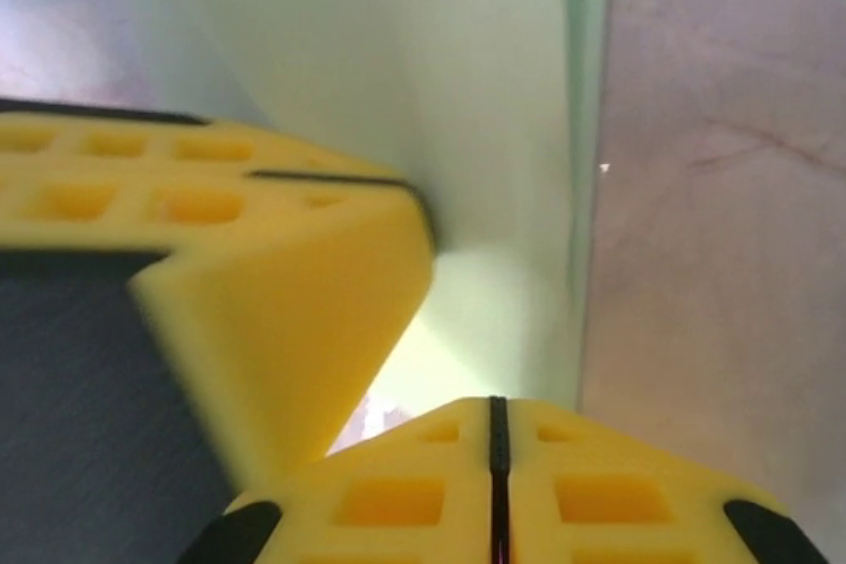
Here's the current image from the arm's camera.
How far ahead along the tool axis is the pale green paper sheet seen at (370, 10) from the TCP?
2 cm
is it lined up with the pale green paper sheet seen at (370, 10) within 3 cm or not
A) Yes
B) No
B) No
